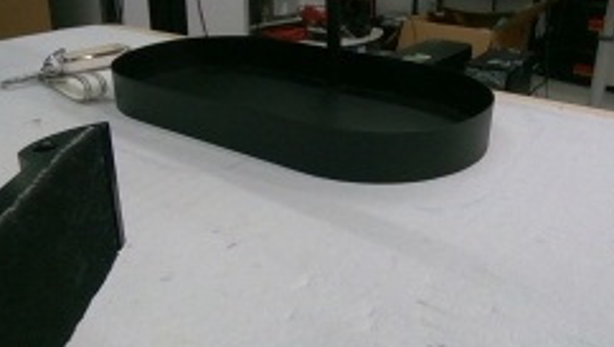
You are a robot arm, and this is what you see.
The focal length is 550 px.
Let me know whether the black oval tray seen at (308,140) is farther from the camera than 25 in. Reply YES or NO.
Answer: NO
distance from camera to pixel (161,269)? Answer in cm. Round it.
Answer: 23 cm
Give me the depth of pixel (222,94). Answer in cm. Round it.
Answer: 44 cm
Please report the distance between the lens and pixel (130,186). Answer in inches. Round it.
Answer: 12 in
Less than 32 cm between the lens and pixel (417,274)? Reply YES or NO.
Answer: YES
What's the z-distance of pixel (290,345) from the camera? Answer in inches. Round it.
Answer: 7 in
